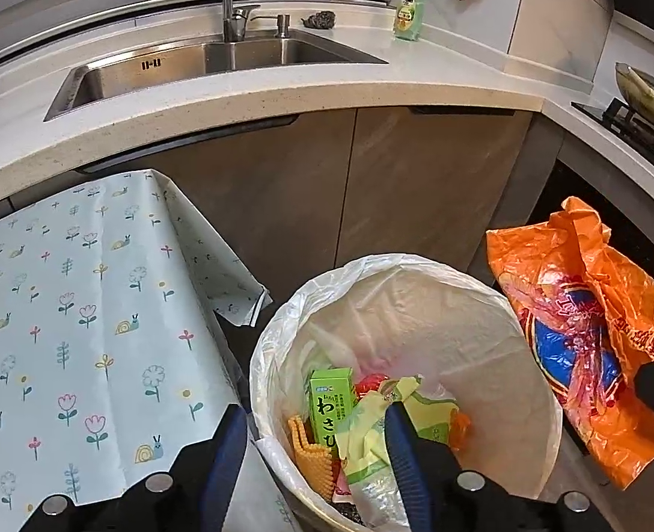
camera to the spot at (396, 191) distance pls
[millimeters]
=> roughly 703 mm
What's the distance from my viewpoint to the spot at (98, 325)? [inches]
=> roughly 9.3 in
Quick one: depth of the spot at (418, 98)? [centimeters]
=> roughly 55.1 cm
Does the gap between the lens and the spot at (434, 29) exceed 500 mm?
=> yes
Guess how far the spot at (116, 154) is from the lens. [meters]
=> roughly 0.386 m
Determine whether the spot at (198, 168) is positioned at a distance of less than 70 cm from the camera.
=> yes
